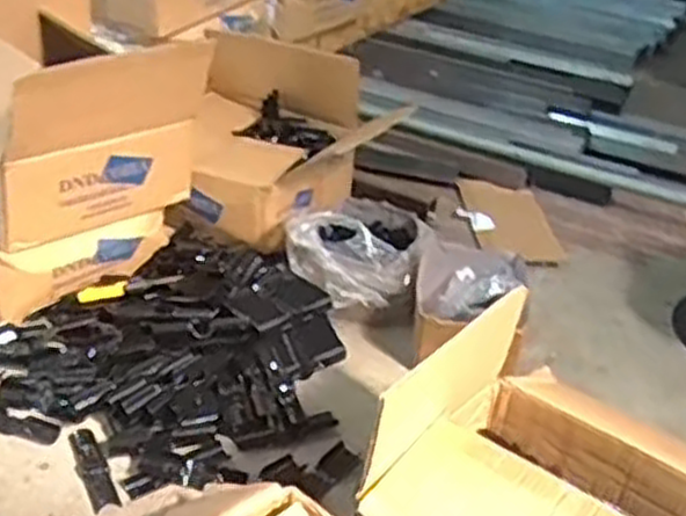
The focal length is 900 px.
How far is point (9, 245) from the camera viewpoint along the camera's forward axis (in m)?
1.194

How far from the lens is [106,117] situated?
1.179 m

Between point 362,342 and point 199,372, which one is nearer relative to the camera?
point 199,372

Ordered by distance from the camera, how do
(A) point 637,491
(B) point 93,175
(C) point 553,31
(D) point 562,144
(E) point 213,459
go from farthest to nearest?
(C) point 553,31, (D) point 562,144, (B) point 93,175, (E) point 213,459, (A) point 637,491

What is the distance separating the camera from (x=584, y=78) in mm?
2002

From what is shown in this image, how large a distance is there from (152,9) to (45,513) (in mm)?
851

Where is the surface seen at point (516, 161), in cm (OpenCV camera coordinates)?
(32.8, -18.2, 173.9)

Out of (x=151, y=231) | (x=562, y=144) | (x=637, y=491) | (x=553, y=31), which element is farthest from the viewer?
(x=553, y=31)

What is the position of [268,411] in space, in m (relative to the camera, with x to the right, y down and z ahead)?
(-0.093, 0.190, 1.109)

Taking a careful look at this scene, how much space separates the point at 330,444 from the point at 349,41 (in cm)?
117.8

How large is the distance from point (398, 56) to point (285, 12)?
375 mm

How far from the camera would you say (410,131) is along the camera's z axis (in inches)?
71.74

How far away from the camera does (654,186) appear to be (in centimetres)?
169.9

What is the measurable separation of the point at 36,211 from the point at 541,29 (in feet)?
5.433

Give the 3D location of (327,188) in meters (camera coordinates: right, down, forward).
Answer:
(-0.027, -0.117, 1.520)

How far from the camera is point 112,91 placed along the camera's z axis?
116.2 cm

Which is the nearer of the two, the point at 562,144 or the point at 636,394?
the point at 636,394

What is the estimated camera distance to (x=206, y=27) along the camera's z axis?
1575 mm

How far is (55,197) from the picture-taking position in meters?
1.194

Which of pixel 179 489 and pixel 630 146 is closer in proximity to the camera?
pixel 179 489

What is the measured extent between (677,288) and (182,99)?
2.600ft

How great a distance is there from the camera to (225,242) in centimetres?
144.0

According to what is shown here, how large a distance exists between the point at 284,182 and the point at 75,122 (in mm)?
384
